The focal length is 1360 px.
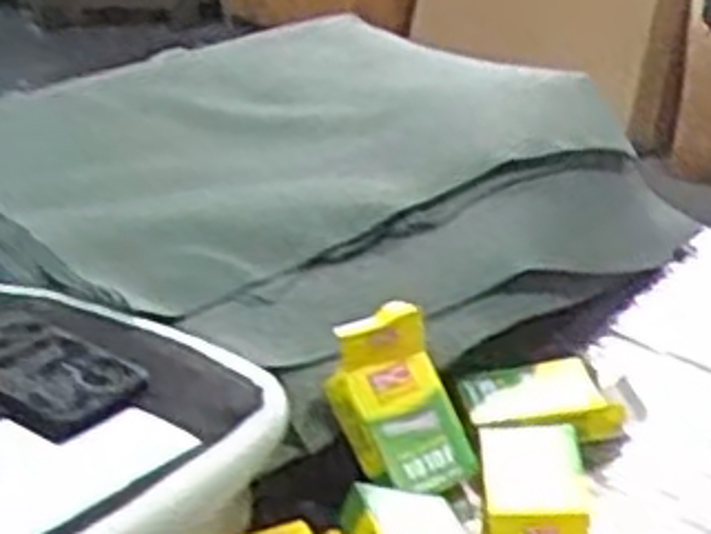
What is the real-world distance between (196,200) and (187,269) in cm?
9.8

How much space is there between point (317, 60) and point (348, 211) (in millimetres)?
481

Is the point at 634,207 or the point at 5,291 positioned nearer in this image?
the point at 5,291

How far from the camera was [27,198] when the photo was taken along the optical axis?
51.67 inches

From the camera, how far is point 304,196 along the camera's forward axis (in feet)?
4.231

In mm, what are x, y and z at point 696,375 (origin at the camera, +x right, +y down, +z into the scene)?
(308, 98, 1212)

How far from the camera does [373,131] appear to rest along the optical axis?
140.3cm

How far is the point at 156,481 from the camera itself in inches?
35.25

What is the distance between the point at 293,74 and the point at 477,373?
0.620 metres

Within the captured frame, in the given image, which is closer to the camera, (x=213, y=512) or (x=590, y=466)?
(x=213, y=512)

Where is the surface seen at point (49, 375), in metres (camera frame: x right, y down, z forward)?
(-0.222, 0.079, 1.007)

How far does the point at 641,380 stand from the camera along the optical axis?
1.180 m

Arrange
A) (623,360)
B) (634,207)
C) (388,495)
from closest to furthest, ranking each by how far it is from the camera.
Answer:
(388,495)
(623,360)
(634,207)

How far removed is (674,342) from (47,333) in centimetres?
57.7

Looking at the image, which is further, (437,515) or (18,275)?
(18,275)

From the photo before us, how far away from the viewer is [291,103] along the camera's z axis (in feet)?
5.107

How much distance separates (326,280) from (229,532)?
26.3 centimetres

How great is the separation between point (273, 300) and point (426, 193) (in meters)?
0.217

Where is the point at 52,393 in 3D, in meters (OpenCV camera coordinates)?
(-0.217, 0.090, 0.988)

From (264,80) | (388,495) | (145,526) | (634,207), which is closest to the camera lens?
(145,526)

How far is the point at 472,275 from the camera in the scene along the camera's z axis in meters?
1.216

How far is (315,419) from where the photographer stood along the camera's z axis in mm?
1061

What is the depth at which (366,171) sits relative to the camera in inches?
52.31
